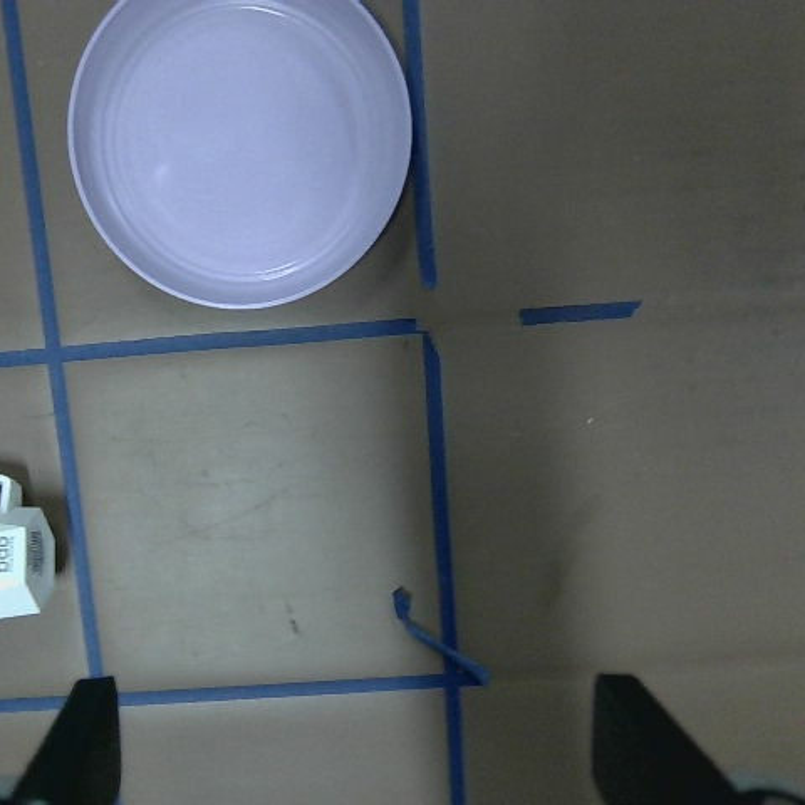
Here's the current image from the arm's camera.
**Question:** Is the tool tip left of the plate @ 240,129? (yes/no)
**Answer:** no

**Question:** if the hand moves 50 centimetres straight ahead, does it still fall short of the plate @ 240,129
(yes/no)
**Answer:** no

